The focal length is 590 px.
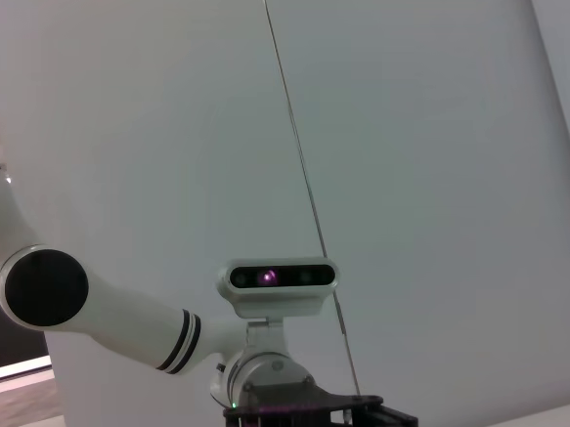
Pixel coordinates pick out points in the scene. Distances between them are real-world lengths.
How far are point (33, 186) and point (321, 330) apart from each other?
421 millimetres

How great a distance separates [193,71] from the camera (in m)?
0.809

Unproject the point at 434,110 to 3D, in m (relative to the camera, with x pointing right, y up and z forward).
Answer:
(0.212, 0.146, 0.838)

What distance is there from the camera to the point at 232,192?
2.626ft

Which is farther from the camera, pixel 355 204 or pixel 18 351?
pixel 18 351

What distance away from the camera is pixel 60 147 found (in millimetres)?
784

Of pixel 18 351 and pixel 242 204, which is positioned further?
pixel 18 351

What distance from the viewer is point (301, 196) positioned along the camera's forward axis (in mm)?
809

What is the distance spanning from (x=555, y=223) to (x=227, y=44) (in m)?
0.525

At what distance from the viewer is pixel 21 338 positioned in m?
3.218

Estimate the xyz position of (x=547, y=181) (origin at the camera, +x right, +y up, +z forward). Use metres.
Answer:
(0.374, 0.046, 0.845)

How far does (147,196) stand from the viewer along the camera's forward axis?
0.789 metres

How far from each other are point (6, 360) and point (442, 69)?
10.084 feet

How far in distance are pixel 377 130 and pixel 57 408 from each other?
273.9cm

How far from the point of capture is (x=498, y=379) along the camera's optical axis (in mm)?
818

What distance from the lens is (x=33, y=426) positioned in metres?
2.918

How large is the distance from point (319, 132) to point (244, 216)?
0.512 feet

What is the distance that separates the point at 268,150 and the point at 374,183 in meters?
0.155

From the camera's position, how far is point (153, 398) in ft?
2.534

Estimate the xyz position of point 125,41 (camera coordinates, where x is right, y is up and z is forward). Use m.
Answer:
(-0.213, 0.231, 0.803)
